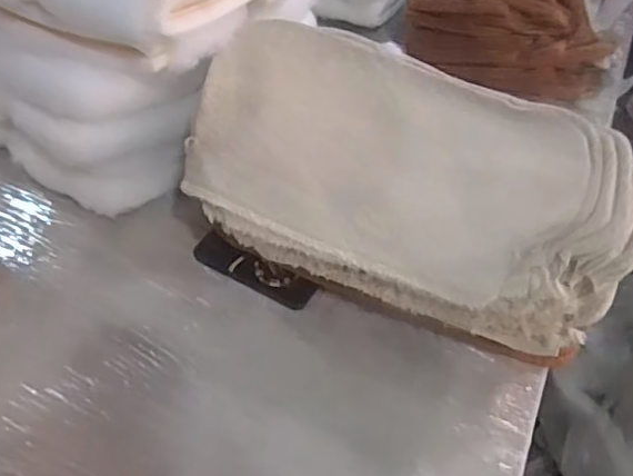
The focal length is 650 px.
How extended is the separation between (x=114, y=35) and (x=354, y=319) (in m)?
0.43

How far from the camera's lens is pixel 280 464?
671mm

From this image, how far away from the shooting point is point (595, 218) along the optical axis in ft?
2.12

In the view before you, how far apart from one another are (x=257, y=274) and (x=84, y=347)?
0.23m

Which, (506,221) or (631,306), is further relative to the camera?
(631,306)

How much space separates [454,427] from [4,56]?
0.71m

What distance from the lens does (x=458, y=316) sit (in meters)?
0.69

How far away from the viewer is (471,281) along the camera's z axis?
644 mm

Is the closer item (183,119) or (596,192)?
(596,192)

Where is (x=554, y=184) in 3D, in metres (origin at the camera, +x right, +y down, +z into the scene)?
(0.247, -0.056, 0.690)

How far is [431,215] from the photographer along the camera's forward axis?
2.272 ft

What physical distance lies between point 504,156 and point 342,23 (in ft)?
1.85

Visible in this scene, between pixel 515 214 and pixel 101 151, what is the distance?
496mm

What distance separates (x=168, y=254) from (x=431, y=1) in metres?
0.60

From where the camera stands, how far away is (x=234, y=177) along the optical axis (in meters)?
0.70

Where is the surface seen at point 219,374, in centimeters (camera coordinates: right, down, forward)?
(-10.9, 15.3, 72.3)

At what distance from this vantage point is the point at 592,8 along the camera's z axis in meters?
1.15

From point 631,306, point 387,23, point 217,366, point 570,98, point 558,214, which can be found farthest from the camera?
point 631,306

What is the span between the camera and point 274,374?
28.77 inches

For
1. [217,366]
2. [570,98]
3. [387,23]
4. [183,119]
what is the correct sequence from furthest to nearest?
[387,23]
[570,98]
[183,119]
[217,366]

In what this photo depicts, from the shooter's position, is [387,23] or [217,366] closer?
[217,366]

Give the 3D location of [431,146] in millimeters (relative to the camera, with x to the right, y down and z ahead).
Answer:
(131, -105, 750)

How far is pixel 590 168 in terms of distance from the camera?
69.4 cm
